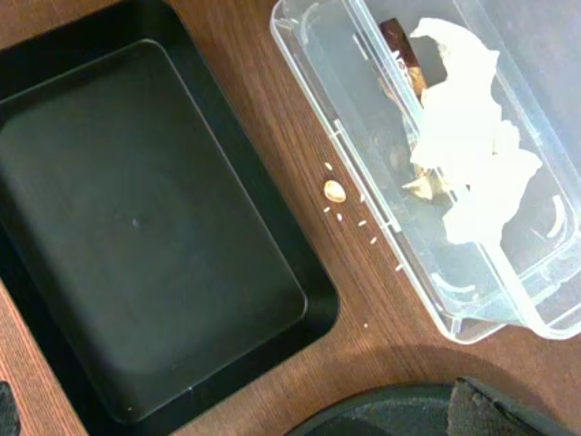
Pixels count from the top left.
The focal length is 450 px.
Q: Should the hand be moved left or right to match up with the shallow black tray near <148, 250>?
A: Left
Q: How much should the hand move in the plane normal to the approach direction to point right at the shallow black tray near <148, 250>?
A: 0.07 m to the left, 0.08 m down
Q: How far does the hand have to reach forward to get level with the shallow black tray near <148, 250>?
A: 0.22 m
